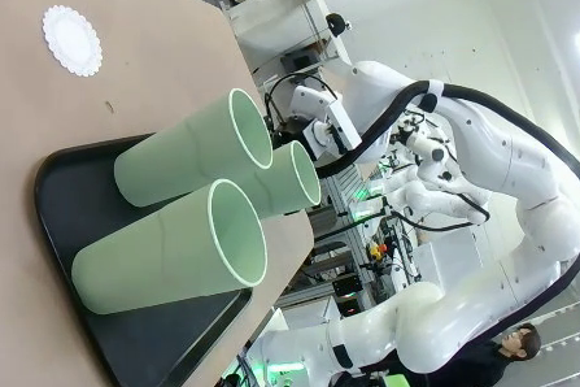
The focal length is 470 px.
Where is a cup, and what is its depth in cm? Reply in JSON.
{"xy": [200, 246], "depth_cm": 32.2}
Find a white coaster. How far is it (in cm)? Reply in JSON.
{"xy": [70, 34], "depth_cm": 45.0}
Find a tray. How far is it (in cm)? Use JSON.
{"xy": [151, 348], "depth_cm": 44.4}
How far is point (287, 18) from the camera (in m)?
3.262
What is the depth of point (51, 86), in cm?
41.0
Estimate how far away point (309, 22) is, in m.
3.283
